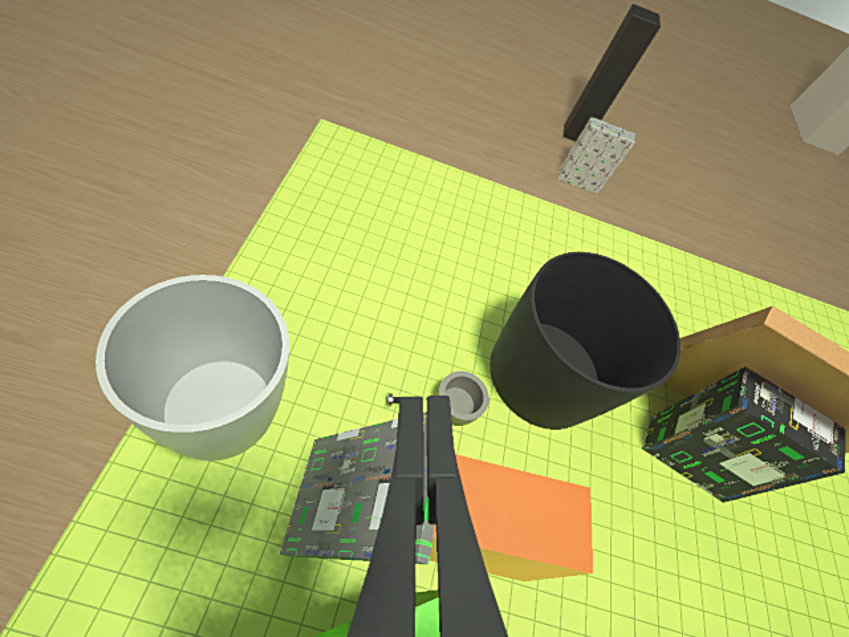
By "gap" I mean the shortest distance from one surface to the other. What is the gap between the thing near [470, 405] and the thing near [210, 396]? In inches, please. 4.5 inches
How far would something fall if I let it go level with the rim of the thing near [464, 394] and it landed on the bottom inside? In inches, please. 0.7 inches
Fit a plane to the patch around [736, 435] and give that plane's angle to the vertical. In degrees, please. 0°
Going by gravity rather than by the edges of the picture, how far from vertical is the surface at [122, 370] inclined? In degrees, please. 4°
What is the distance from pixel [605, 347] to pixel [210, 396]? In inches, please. 12.6 inches
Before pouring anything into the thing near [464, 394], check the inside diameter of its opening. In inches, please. 1.2 inches
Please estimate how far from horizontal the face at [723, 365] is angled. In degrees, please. 69°
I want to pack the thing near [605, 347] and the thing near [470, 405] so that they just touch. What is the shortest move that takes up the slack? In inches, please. 0.6 inches
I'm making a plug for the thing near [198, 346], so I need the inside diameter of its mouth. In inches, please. 3.5 inches
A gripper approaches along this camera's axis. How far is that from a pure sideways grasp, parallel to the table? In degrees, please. 56°
